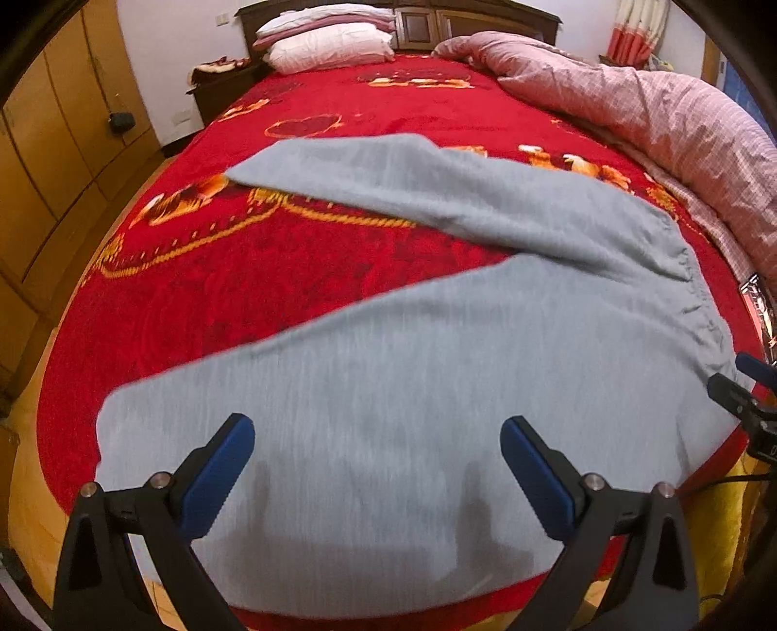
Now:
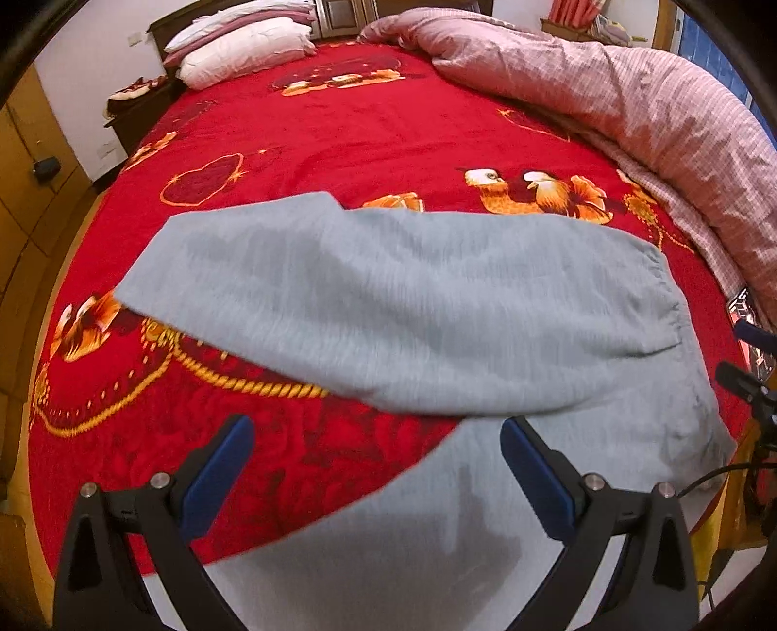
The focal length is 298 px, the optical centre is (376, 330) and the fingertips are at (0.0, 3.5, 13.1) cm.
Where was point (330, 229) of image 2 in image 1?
[422, 147]
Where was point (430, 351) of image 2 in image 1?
[493, 208]
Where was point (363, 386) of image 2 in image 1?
[445, 215]
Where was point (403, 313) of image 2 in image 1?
[475, 185]
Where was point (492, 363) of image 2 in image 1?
[537, 218]
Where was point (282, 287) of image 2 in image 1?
[385, 171]
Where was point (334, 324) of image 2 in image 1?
[424, 191]
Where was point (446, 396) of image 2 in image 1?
[506, 227]
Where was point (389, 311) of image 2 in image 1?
[466, 183]
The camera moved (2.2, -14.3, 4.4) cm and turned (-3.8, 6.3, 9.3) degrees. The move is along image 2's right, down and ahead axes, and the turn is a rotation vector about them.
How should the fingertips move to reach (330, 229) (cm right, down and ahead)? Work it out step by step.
Match in image 1: (422, 147)
Lens distortion: too large to triangulate
Depth ≈ 22.6 cm
Right of the camera ≈ -3.6 cm
Down from the camera ≈ -8.0 cm
From the fingertips = (right, down, depth) − fingertips = (-3.6, -8.0, 22.6) − (0.0, 3.5, 13.1) = (-3.6, -11.5, 9.5) cm
Between the fingers? no
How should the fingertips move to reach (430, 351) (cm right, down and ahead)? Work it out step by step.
Match in image 1: (493, 208)
Lens distortion: too large to triangulate
Depth ≈ 17.6 cm
Right of the camera = (x − centre x) × depth ÷ focal length = (430 − 376) × 17.6 ÷ 298 = 3.2 cm
Down from the camera = (y − centre y) × depth ÷ focal length = (351 − 330) × 17.6 ÷ 298 = 1.2 cm
From the fingertips = (right, down, depth) − fingertips = (3.2, 1.2, 17.6) − (0.0, 3.5, 13.1) = (3.2, -2.3, 4.5) cm
Between the fingers? no
